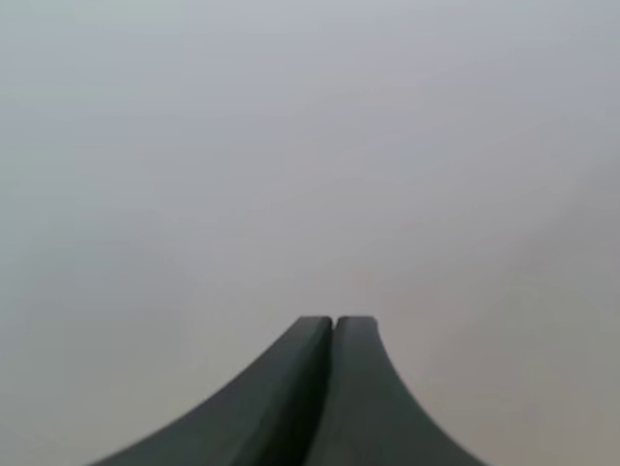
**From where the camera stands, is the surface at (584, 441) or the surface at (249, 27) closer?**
Of the surface at (584, 441) and the surface at (249, 27), the camera is closer to the surface at (249, 27).

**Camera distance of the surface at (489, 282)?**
The surface at (489, 282) is at a depth of 575mm.

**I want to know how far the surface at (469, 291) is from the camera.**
The surface at (469, 291) is at a depth of 576mm.

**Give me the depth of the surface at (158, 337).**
The surface at (158, 337) sits 576mm from the camera.

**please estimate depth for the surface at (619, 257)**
The estimated depth of the surface at (619, 257) from the camera is 572mm.

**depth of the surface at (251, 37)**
The estimated depth of the surface at (251, 37) from the camera is 515mm.

